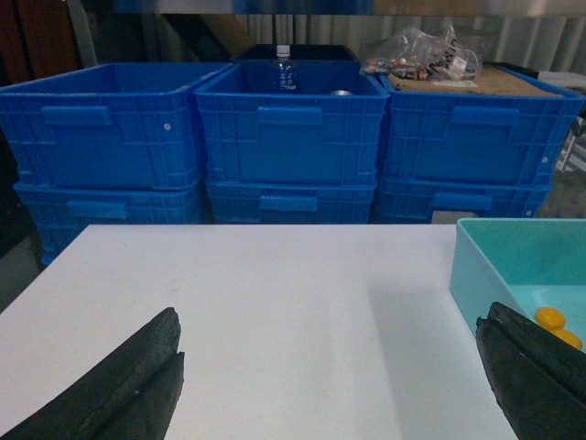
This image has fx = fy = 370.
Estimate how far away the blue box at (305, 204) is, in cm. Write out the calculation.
Actual size ≈ 29.4 cm
Endpoints: (211, 201), (369, 207)
Size in pixels = √((369 − 211)² + (207 − 201)²) = 158 px
Depth = focal length × actual size ÷ size in pixels = 370 × 29.4 ÷ 158 = 68.8 cm
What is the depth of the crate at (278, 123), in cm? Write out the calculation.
Actual size ≈ 29.1 cm
Endpoints: (203, 123), (380, 123)
Size in pixels = 380 − 203 = 177 px
Depth = focal length × actual size ÷ size in pixels = 370 × 29.1 ÷ 177 = 60.8 cm
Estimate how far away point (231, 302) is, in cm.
47.4
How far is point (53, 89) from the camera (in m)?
0.679
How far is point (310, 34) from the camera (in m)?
1.925
